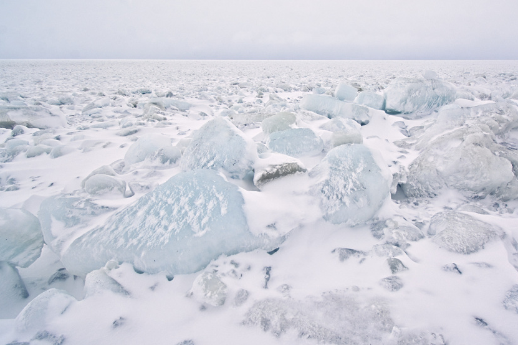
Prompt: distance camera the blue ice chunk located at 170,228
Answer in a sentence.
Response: The depth of the blue ice chunk located at 170,228 is 6.5 feet.

